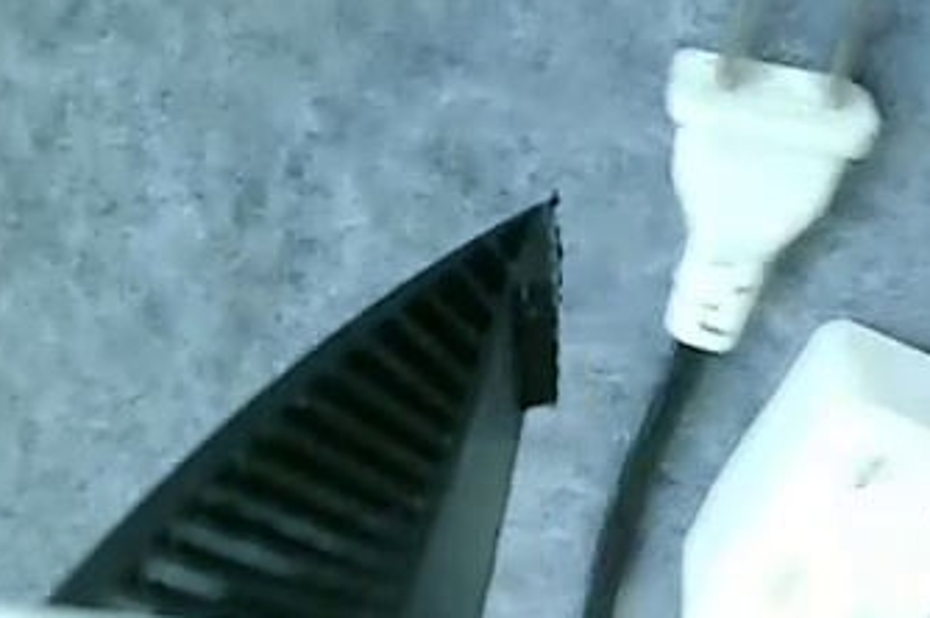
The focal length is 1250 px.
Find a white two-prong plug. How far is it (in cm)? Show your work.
Pixel: (769, 135)
Endpoints: (672, 168), (845, 168)
Apparent size = 845 − 672 = 173 px
True size ≈ 2.1 cm
Depth = focal length × true size / apparent size = 1250 × 2.1 / 173 = 15.2 cm
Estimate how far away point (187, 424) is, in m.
0.176
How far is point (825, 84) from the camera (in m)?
0.149
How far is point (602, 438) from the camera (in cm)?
17.4
